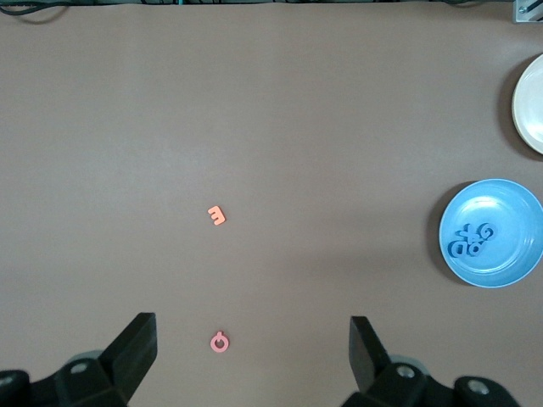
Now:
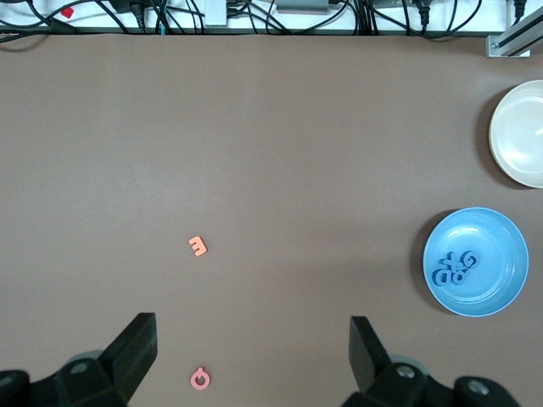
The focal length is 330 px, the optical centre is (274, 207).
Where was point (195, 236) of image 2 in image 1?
[214, 206]
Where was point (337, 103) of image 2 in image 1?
[355, 73]
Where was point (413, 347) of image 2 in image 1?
[427, 316]
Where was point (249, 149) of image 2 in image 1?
[267, 120]
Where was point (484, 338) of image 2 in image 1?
[498, 309]
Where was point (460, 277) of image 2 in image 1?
[476, 249]
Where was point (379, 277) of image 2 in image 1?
[395, 248]
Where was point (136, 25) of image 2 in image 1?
out of view
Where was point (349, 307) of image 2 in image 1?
[364, 276]
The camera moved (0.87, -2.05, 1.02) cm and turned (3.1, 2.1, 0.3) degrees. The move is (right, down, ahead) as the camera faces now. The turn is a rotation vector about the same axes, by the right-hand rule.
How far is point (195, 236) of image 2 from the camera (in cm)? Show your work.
In image 1: (214, 206)
Lens distortion: small
Without the rotation = (214, 206) rotated by (-3.1, -2.1, -0.3) degrees = (201, 224)
Disparity in y = 224 - 236 = -12 px
Pixels from centre = 224 - 207 = 17 px
Depth = (focal length * move down - pixels from centre * move ahead) / disparity = (330 * (-2.05) - 17 * 1.02) / (-12) = (-676.5 - 17.34) / (-12) = -693.84 / (-12) = 57.8 cm
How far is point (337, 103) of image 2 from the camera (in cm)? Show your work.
In image 1: (355, 73)
Lens distortion: small
Without the rotation = (355, 73) rotated by (-3.1, -2.1, -0.3) degrees = (340, 94)
Disparity in y = 94 - 103 = -9 px, too small to triangulate
Depth: about 60.6 cm
